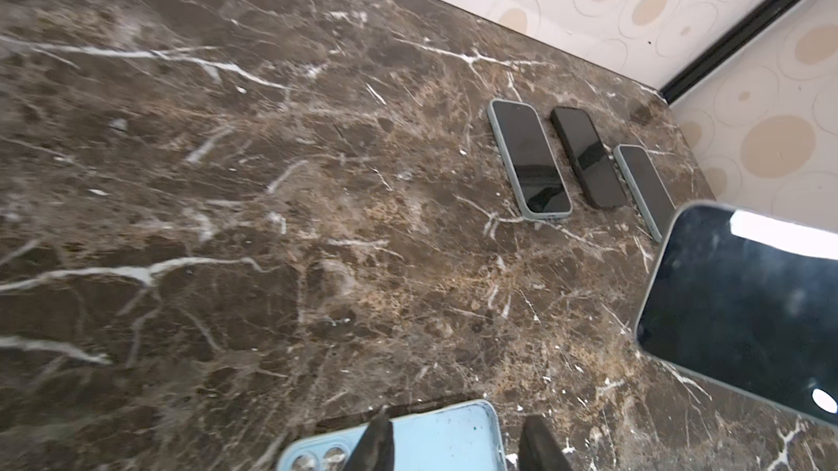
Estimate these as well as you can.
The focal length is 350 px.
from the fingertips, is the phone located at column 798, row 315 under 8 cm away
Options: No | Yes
No
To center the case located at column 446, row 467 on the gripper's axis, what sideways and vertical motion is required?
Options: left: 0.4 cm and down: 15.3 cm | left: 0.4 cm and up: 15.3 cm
left: 0.4 cm and down: 15.3 cm
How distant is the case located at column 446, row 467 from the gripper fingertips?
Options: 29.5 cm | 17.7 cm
17.7 cm
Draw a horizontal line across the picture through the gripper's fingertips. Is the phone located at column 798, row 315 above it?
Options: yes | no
yes
